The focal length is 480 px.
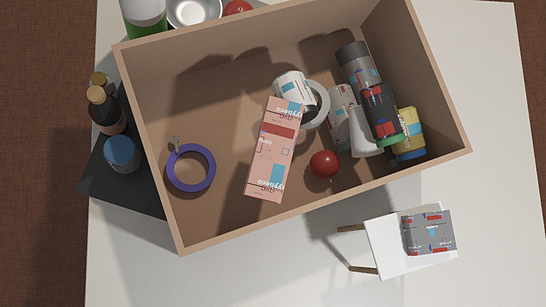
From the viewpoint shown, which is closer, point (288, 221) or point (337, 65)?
point (288, 221)

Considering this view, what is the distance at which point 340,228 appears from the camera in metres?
1.09

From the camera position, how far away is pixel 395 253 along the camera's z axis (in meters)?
0.91

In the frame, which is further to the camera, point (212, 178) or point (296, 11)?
point (212, 178)

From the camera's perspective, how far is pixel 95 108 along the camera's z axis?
0.88 m

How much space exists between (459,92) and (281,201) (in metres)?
0.54

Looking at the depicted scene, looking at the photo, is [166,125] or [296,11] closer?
[296,11]

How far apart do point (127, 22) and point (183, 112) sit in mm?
229

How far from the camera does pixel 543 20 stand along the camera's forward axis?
2.07 meters

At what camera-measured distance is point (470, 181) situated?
46.93 inches

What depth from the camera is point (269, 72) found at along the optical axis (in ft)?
3.77

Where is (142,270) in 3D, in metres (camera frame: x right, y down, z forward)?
(-0.274, 0.246, 1.020)

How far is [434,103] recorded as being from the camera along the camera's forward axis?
1.01m

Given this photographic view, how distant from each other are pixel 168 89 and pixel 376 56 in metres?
0.51

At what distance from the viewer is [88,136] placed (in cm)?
164.9

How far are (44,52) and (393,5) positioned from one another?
1226mm

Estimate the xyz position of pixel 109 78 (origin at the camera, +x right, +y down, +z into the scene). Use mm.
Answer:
(-337, -155, 999)
